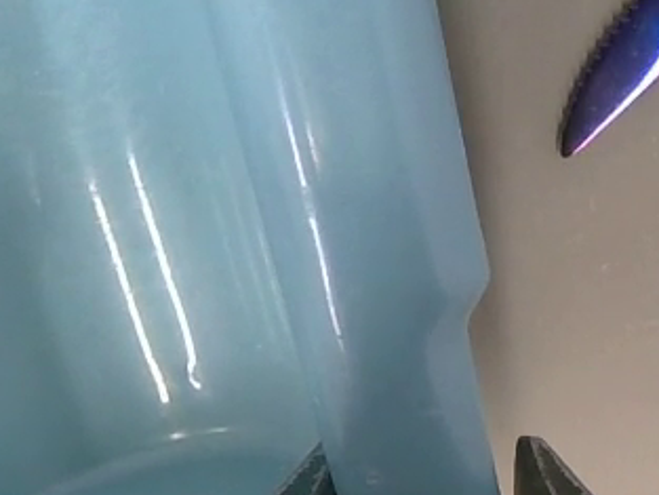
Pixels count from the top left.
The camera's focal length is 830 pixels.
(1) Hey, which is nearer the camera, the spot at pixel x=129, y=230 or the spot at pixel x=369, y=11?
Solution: The spot at pixel x=369, y=11.
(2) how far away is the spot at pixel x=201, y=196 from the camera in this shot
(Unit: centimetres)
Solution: About 19.2 centimetres.
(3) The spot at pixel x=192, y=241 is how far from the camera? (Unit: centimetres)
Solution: About 19.5 centimetres.
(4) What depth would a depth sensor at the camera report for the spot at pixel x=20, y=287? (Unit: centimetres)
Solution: About 19.8 centimetres.
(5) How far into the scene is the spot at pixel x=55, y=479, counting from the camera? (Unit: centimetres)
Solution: About 20.3 centimetres.
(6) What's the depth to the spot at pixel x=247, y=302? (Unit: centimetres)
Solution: About 19.5 centimetres.
